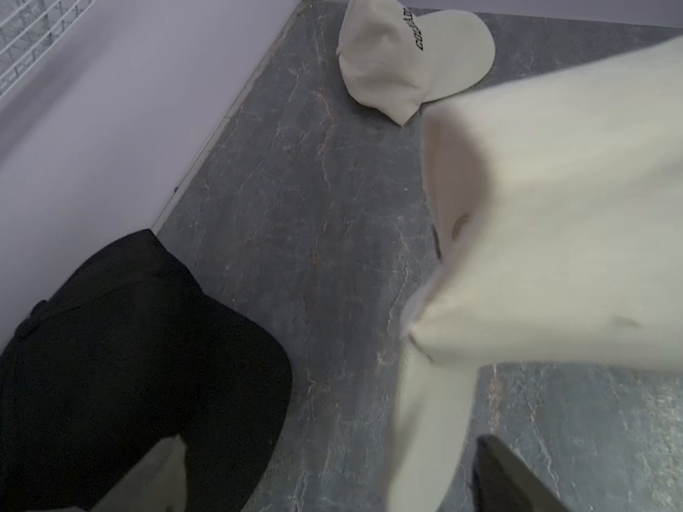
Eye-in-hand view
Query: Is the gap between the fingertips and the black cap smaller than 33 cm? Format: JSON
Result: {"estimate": true}
